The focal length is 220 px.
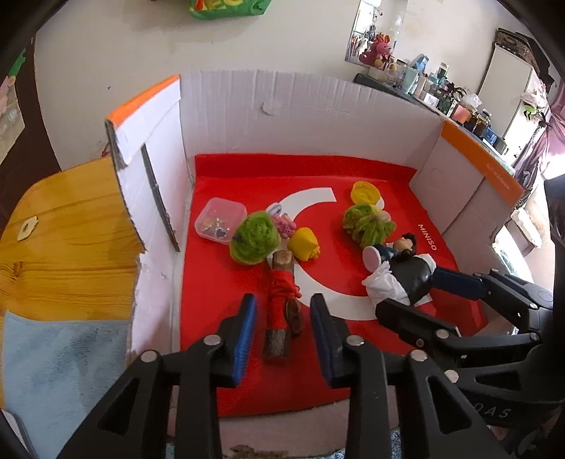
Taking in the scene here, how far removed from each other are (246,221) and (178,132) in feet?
0.33

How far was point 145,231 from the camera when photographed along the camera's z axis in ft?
0.32

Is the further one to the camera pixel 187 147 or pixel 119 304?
pixel 187 147

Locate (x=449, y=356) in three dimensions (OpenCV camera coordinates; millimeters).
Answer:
(75, 50, 66)

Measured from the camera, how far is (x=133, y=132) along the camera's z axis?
6.7 cm

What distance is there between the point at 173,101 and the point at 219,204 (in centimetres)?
8.9

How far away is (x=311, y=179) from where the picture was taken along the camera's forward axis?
0.22m

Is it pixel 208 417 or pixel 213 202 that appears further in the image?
pixel 213 202

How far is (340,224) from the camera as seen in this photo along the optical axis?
0.616 ft

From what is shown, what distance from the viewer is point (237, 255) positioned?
0.445ft

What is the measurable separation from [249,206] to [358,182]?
0.375 feet

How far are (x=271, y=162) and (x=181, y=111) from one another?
9.8 centimetres

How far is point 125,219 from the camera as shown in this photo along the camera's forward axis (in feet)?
0.55

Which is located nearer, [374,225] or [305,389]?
[305,389]

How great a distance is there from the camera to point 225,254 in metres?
0.15

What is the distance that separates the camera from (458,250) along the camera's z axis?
18.1 centimetres

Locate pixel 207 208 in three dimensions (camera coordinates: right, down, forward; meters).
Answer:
(-0.058, -0.028, 0.158)
